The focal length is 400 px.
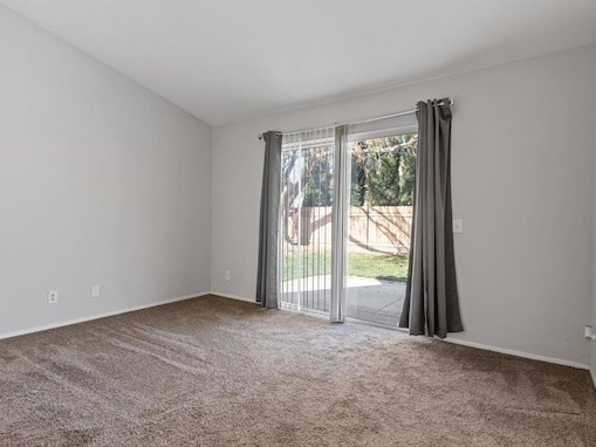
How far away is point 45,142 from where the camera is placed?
3.66 meters

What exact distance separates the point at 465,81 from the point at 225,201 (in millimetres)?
3111

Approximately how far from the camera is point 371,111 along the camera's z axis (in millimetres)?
3977

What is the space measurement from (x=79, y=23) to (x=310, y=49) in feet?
6.87

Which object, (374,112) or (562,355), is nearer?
(562,355)

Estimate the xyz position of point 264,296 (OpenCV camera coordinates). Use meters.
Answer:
(-0.40, 0.86, 4.68)

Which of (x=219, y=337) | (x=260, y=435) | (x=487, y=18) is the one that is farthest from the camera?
(x=219, y=337)

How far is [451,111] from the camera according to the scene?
348cm

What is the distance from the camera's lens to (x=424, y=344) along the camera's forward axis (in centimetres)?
347

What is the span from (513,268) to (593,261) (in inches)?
19.8

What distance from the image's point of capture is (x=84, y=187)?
3.97 metres

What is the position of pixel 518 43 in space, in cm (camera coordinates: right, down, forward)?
(161, -132, 301)

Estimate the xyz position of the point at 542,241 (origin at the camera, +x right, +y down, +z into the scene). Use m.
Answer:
(1.84, 0.14, 3.12)

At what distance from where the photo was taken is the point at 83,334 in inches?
140

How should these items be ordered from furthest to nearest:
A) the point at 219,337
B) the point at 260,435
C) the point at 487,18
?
the point at 219,337 → the point at 487,18 → the point at 260,435

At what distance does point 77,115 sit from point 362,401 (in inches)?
145

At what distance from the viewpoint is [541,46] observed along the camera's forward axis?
301 centimetres

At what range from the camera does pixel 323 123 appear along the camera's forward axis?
434 centimetres

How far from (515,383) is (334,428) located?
1375 mm

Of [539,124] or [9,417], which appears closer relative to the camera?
[9,417]

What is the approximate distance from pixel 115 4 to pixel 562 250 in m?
3.94

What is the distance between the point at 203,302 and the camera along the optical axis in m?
4.88

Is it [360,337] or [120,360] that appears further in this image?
[360,337]
